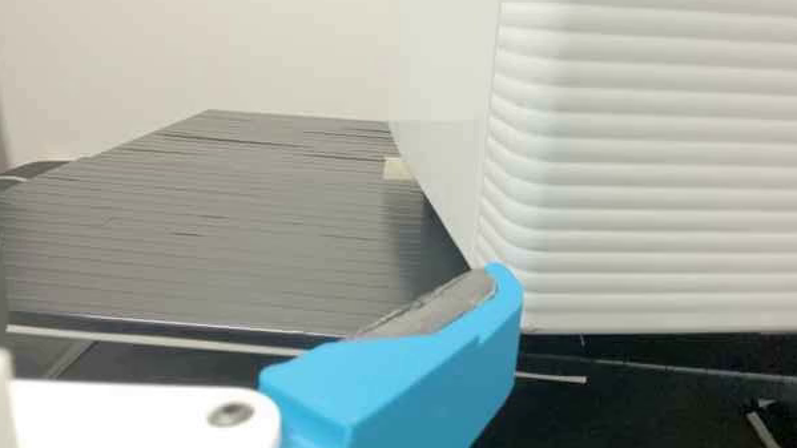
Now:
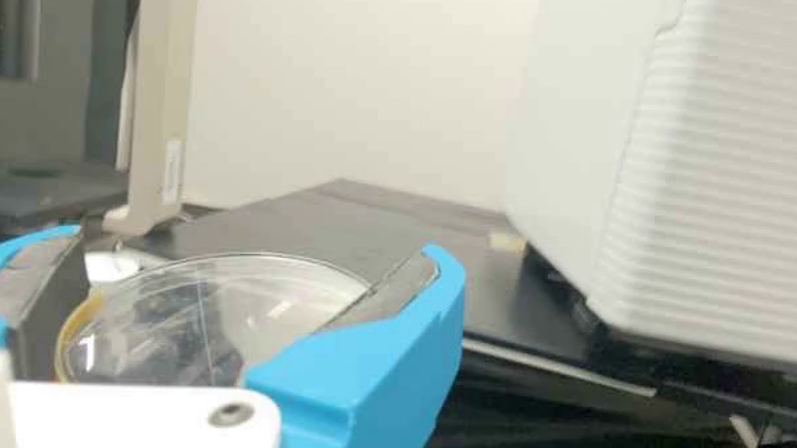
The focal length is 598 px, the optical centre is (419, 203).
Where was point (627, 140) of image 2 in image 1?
[502, 26]
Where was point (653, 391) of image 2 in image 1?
[586, 374]
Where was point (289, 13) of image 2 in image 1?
out of view
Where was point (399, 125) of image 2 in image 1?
[272, 40]
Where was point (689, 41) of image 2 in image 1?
out of view
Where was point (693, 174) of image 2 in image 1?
[608, 72]
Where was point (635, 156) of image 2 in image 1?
[514, 52]
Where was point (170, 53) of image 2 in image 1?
out of view
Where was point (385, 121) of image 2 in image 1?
[253, 38]
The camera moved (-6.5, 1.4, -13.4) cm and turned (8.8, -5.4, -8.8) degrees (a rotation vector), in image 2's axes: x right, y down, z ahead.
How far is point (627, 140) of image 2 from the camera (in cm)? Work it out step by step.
Same point in image 1: (502, 26)
Lens distortion: small
With the camera's turn undone = (502, 26) rotated by (-8.8, 5.4, 8.8) degrees = (576, 138)
Parallax in x = 576 − 627 = -51 px
Pixels from centre = 576 − 419 = 157 px
Depth = (focal length × move right − pixels from centre × move ahead) / parallax = (598 × (-6.5) − 157 × (-13.4)) / (-51) = (-3887 − (-2103.8)) / (-51) = -1783.2 / (-51) = 35.0 cm
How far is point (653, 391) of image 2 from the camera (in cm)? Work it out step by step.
Same point in image 1: (586, 374)
Lens distortion: small
With the camera's turn undone = (586, 374) rotated by (-8.8, 5.4, 8.8) degrees = (623, 517)
Parallax in y = 517 − 391 = 126 px
Pixels from centre = 517 − 203 = 314 px
Depth = (focal length × move down − pixels from centre × move ahead) / parallax = (598 × 1.4 − 314 × (-13.4)) / 126 = (837.2 − (-4207.6)) / 126 = 5044.8 / 126 = 40.0 cm
